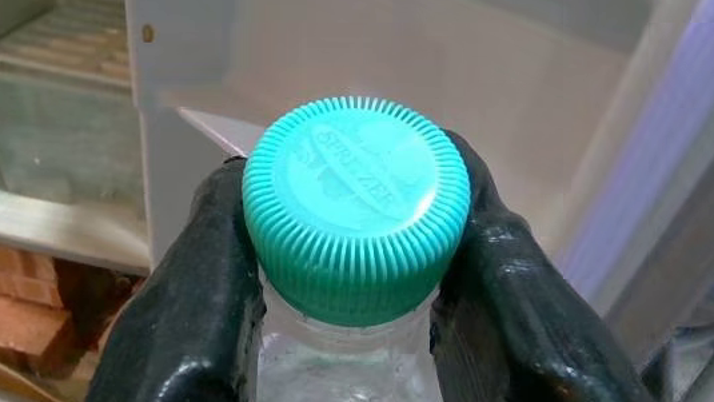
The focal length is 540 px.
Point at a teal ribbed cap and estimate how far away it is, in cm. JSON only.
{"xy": [355, 191], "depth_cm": 7.5}
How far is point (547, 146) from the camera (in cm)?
28.6
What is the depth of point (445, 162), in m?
0.08
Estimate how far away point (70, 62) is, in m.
0.74
